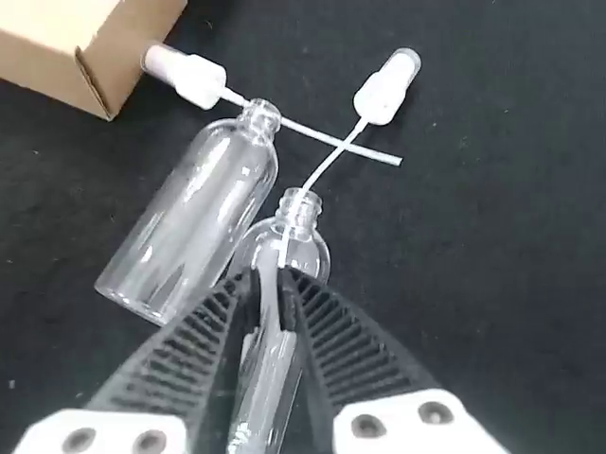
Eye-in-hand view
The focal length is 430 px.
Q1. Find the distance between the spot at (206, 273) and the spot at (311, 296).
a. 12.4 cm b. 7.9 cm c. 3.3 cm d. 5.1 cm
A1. b

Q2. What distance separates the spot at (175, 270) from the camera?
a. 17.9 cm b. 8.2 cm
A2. a

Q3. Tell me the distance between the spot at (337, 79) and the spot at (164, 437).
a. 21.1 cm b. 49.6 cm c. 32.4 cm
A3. a

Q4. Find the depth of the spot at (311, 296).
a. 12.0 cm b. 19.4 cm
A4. a

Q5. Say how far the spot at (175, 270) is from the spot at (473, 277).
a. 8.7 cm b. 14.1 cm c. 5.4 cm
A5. b

